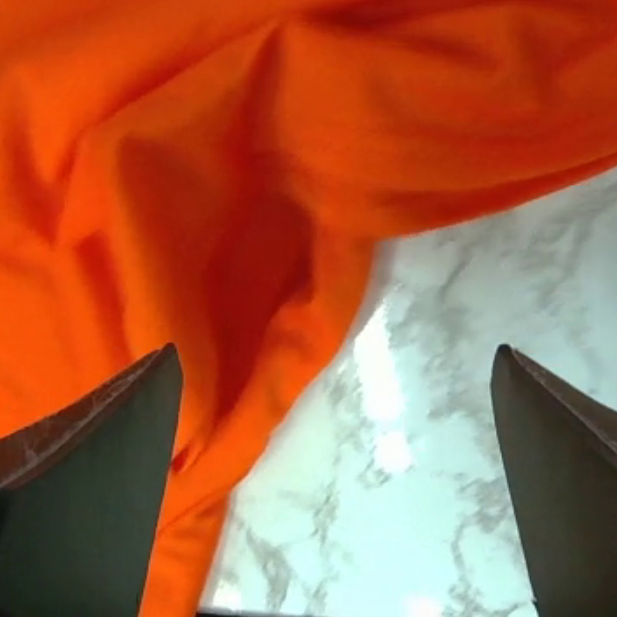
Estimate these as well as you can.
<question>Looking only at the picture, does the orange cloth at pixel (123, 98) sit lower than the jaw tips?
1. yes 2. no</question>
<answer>2</answer>
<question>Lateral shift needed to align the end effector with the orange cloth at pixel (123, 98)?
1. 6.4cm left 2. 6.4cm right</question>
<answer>1</answer>
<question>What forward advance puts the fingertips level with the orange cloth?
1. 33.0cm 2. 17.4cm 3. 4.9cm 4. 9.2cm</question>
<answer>4</answer>
